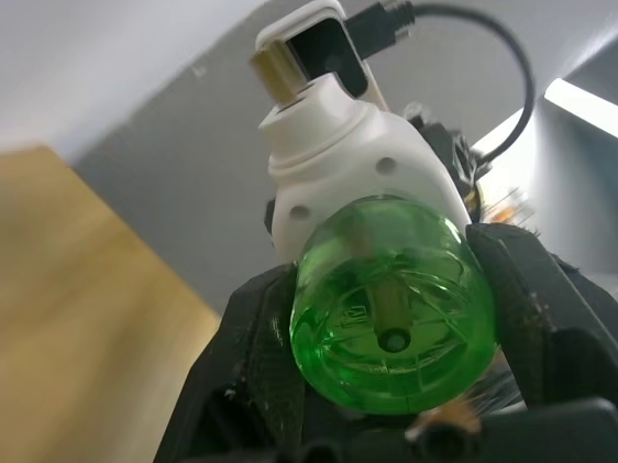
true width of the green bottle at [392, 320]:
4 centimeters
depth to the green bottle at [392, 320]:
9 centimeters
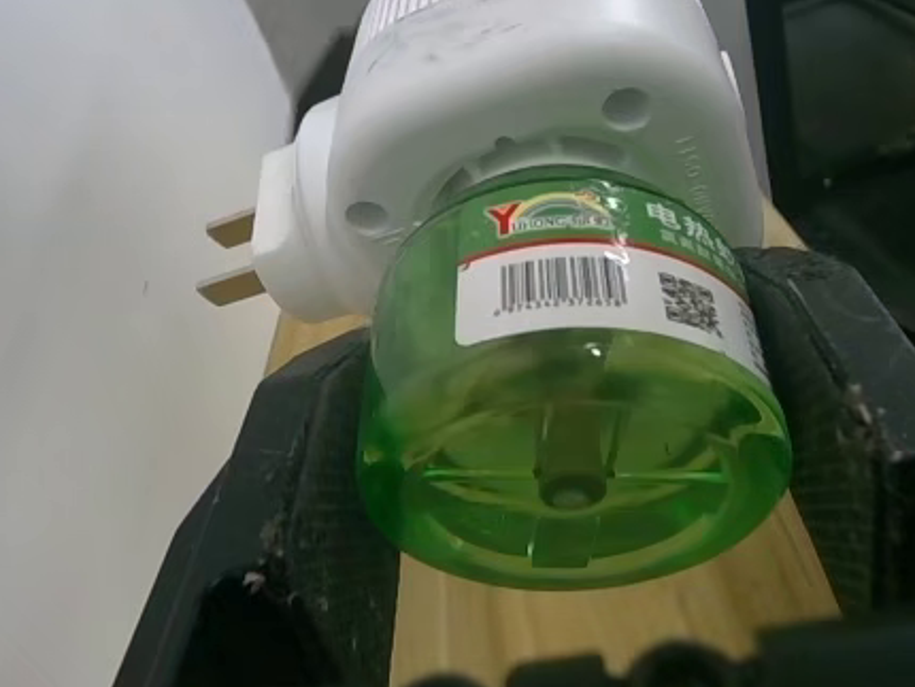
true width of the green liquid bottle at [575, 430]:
4 centimeters
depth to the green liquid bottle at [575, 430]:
8 centimeters
